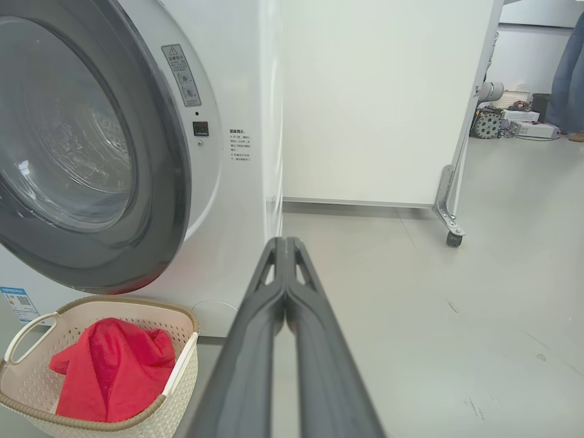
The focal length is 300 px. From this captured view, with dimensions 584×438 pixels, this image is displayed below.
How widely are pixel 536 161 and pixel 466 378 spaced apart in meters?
1.981

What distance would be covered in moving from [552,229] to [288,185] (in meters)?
1.001

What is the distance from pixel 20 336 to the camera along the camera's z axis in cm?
44.5

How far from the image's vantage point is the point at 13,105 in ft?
1.433

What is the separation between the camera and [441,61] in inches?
36.88

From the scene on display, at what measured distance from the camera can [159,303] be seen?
557 millimetres

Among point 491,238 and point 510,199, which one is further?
point 510,199

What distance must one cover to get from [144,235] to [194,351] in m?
0.222

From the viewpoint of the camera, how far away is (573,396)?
551mm

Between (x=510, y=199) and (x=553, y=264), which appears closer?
(x=553, y=264)

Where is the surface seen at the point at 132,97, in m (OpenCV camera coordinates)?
(-0.169, -0.129, 0.312)

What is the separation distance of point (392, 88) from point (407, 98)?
0.060 metres

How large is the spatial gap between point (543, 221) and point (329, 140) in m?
0.918

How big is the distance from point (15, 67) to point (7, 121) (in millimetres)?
96

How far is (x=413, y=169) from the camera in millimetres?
1091

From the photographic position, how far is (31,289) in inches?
22.55

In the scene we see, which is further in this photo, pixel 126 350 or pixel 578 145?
pixel 578 145

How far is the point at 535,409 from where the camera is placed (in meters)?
0.530

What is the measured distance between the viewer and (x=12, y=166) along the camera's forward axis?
469mm

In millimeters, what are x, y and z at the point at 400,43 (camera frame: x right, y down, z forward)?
(315, -513, 922)

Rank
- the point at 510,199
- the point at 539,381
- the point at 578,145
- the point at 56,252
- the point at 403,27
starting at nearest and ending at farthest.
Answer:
the point at 56,252 < the point at 539,381 < the point at 403,27 < the point at 510,199 < the point at 578,145

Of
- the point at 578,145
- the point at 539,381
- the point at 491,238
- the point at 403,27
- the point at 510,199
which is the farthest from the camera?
the point at 578,145

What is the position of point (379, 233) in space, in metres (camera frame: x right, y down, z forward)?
(0.315, 0.055, 1.109)
